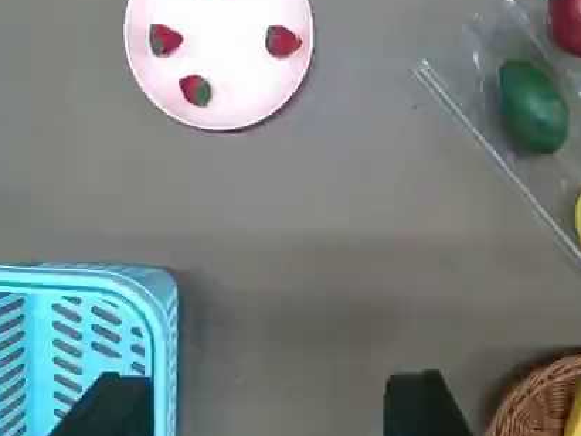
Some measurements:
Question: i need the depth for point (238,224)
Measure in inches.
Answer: 24.6 in.

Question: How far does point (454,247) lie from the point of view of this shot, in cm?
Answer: 61.7 cm from the camera.

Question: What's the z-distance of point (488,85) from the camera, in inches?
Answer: It's roughly 23.1 in from the lens.

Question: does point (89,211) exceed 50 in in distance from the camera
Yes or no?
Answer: No.

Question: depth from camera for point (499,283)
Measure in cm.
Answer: 62.1 cm.

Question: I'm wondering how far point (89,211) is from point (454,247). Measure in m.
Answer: approx 0.416 m

